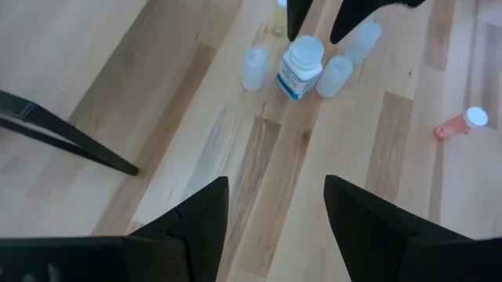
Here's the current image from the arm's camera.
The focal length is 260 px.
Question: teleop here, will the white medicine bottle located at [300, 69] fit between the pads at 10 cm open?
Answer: yes

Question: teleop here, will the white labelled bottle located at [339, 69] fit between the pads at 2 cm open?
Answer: no

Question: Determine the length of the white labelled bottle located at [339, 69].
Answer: 6.3 cm

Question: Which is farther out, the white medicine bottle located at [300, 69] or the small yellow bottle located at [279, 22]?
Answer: the small yellow bottle

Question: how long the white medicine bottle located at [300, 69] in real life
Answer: 8.4 cm

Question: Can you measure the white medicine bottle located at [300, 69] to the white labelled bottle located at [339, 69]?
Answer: 5.4 cm

